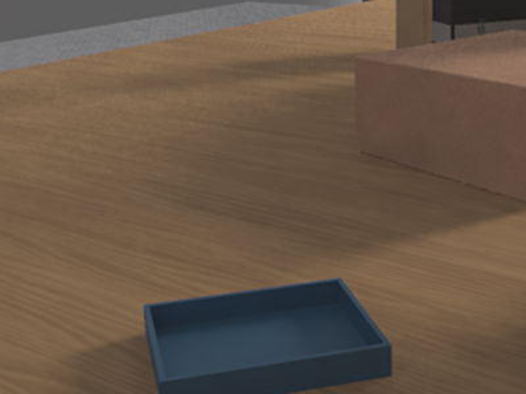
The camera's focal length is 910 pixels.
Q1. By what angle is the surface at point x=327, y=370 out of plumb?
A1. about 0 degrees

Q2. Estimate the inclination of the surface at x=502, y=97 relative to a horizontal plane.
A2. about 90 degrees

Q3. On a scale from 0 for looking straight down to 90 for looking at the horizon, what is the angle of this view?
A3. about 72 degrees

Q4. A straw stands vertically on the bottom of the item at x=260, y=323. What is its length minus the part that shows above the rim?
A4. about 0.3 inches

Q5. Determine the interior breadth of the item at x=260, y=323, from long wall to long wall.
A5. about 1.8 inches

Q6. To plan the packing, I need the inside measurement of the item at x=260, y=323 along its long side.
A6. about 2.4 inches

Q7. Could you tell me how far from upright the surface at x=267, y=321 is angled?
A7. about 90 degrees

